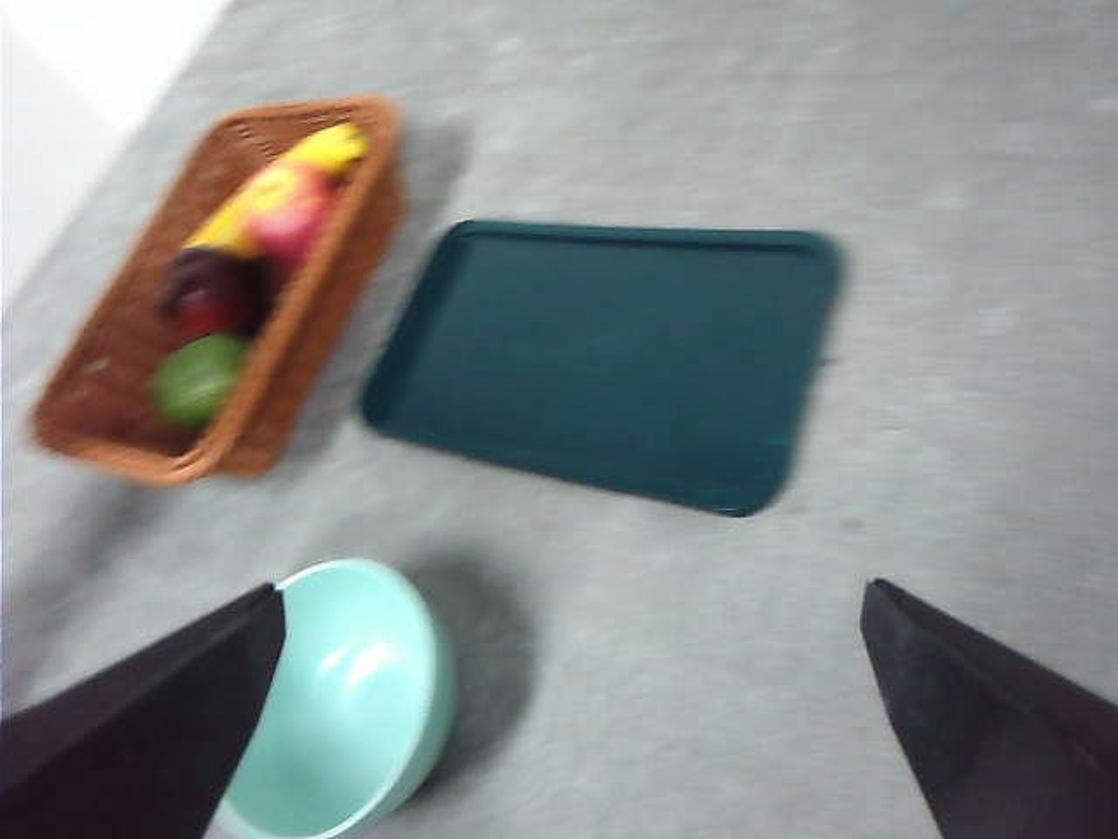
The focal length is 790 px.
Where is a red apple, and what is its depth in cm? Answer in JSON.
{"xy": [215, 292], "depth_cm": 50.4}
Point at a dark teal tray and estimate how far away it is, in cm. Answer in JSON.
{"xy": [622, 359], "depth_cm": 43.3}
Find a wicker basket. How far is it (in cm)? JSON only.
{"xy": [95, 415], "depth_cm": 54.0}
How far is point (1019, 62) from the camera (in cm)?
43.4
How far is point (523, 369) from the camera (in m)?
0.46
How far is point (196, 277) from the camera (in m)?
0.50
